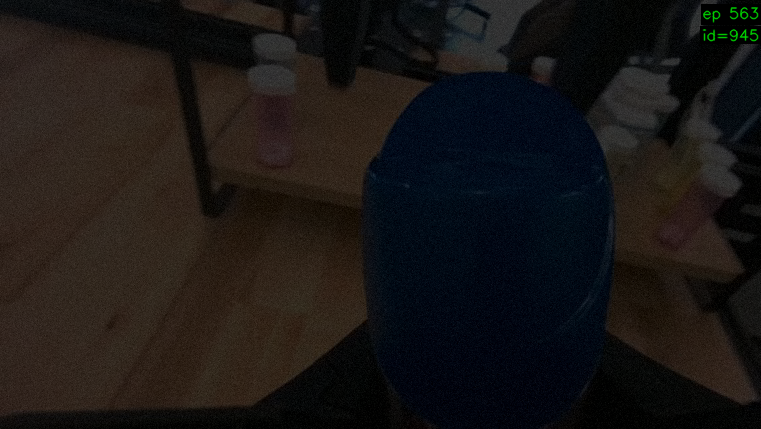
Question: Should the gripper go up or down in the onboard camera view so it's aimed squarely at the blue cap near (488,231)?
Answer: up

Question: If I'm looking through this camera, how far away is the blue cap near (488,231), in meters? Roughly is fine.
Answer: 0.06 m

